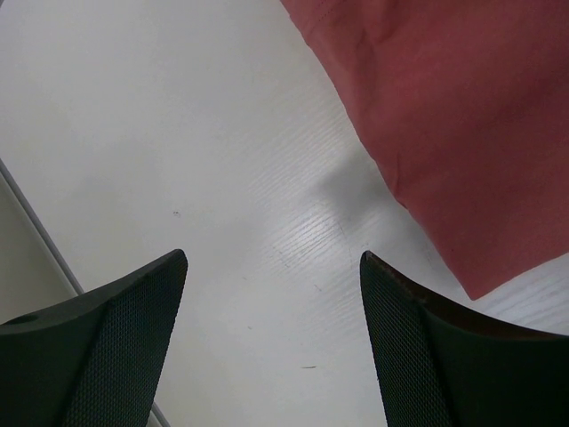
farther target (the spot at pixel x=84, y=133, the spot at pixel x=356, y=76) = spot at pixel x=84, y=133
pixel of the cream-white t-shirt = Not in this picture.
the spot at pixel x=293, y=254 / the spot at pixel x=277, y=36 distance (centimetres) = 16.0
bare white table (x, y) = x=178, y=133
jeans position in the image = Not in this picture.
